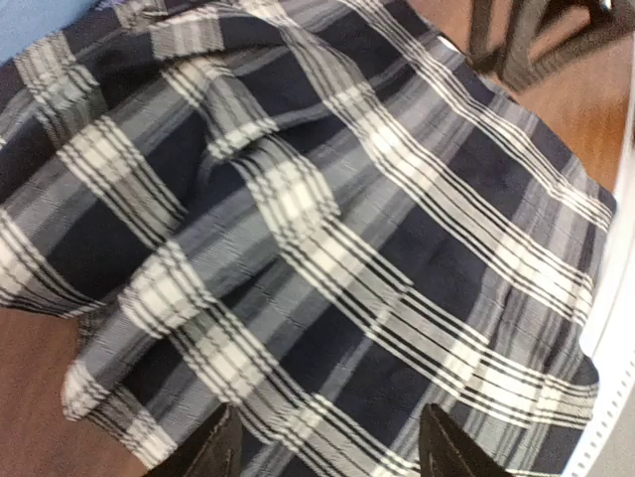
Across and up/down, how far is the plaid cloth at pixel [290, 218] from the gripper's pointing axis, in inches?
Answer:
0.8 left, 1.2 up
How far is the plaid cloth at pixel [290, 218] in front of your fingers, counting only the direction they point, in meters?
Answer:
0.098
